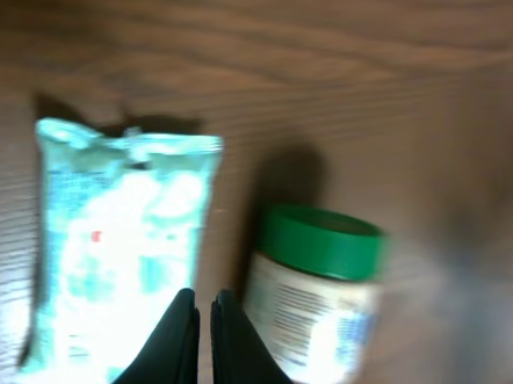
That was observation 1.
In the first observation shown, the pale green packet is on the left.
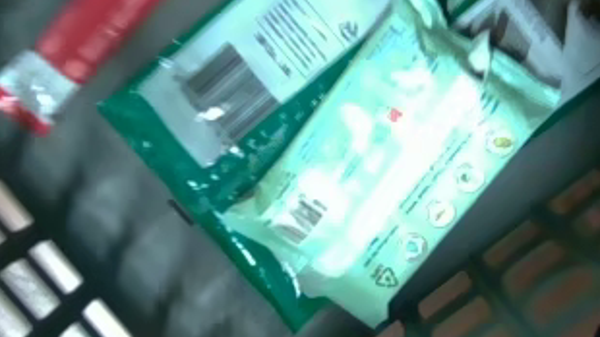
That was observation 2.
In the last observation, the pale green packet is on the right.
